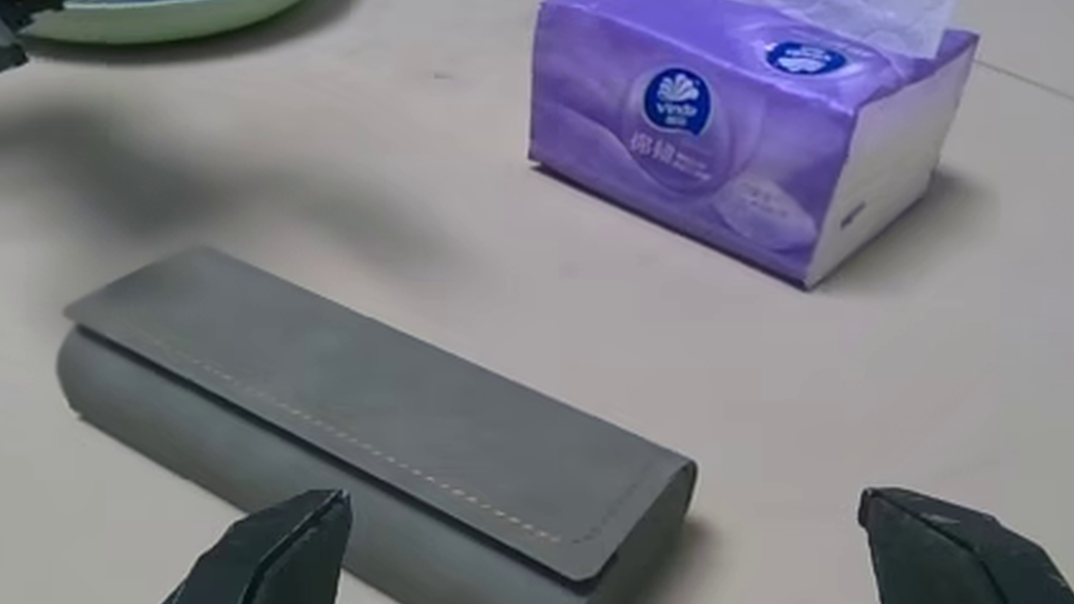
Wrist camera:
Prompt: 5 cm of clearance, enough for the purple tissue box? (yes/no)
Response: no

